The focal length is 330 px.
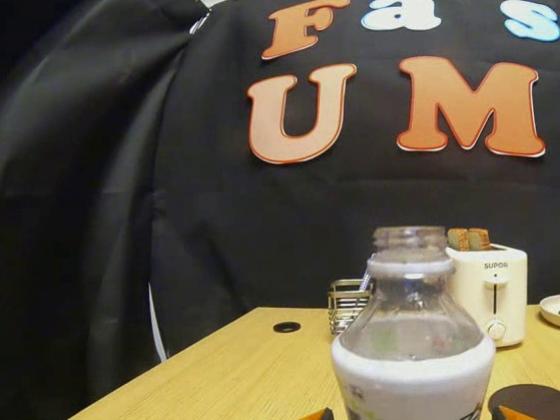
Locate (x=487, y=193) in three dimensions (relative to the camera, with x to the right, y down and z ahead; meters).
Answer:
(0.423, -0.056, 0.591)

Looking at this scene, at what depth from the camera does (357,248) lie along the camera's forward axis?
2.274 feet

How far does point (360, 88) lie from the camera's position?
73.0 centimetres

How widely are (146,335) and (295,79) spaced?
83.2 centimetres

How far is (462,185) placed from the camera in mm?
612

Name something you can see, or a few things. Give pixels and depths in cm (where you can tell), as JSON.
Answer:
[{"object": "bottle", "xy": [413, 407], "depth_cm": 7.7}, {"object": "wooden table", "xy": [216, 387], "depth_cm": 32.5}, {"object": "small wire holder", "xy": [347, 304]}, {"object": "white toaster", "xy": [495, 292], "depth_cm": 32.3}]

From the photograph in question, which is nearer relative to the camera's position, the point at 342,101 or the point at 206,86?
the point at 342,101

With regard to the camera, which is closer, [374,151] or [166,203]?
[374,151]

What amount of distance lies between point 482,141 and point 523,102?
169mm

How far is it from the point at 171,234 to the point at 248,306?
30.4 centimetres

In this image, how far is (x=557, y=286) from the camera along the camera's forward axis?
1.661 ft

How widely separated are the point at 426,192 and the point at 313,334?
40.4 cm

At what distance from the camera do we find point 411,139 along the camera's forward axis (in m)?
0.663

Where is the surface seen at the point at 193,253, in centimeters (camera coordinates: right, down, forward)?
(-23.2, 11.4, 84.7)

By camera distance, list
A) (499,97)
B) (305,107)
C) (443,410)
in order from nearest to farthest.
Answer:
(443,410) < (499,97) < (305,107)

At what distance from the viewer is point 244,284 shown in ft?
2.635

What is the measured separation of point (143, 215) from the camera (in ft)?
2.834

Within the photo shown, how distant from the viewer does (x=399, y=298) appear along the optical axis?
101mm
